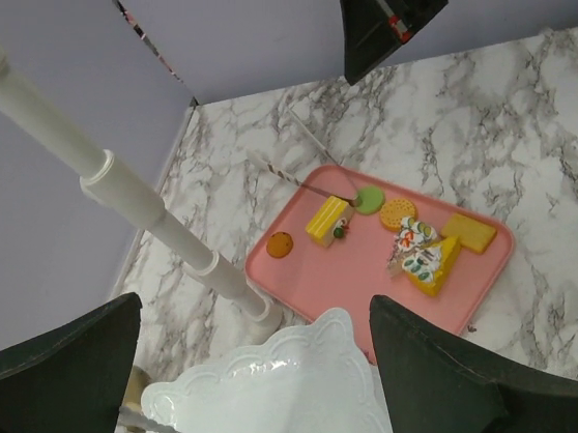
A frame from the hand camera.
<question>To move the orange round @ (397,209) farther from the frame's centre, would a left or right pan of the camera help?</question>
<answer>left</answer>
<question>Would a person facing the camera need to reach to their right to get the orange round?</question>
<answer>no</answer>
